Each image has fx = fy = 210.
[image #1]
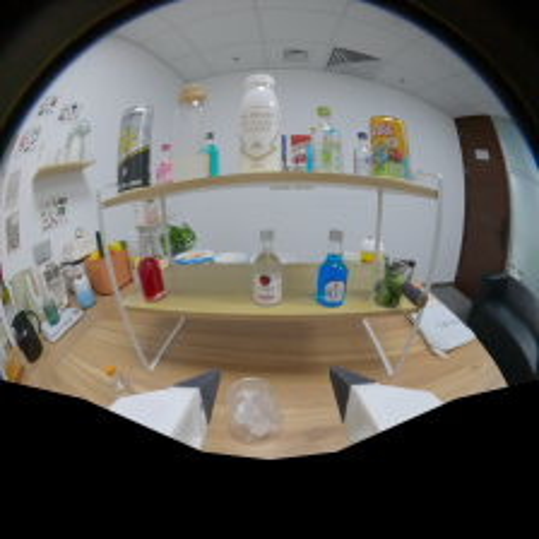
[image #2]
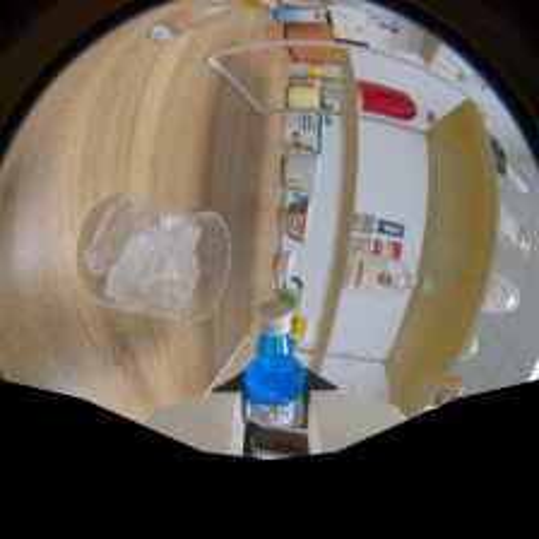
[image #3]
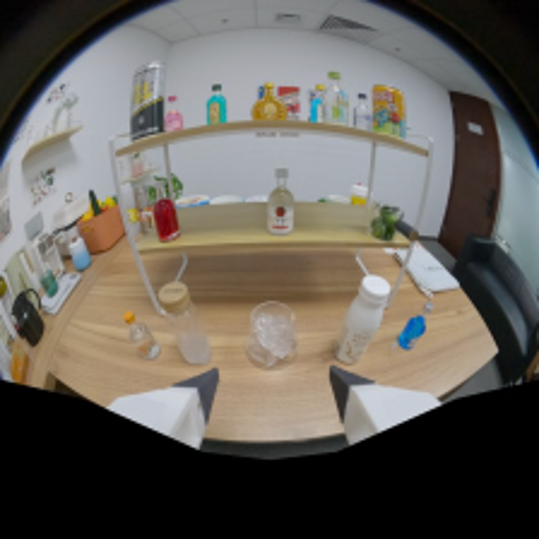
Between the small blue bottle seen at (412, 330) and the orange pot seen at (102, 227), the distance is 94.0 centimeters.
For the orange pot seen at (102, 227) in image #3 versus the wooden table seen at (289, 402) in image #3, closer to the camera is the wooden table.
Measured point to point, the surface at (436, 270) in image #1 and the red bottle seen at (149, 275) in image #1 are 299.1 centimeters apart.
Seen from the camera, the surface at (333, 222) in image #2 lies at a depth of 187.7 centimeters.
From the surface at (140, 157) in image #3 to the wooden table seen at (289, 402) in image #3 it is 163.4 centimeters.
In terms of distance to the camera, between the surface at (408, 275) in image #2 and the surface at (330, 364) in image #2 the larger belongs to the surface at (330, 364) in image #2.
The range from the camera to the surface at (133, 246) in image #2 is 8.6 centimeters.
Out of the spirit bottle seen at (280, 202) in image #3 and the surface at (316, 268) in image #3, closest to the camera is the spirit bottle seen at (280, 202) in image #3.
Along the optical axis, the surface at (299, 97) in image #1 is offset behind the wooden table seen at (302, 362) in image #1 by 116.6 centimeters.
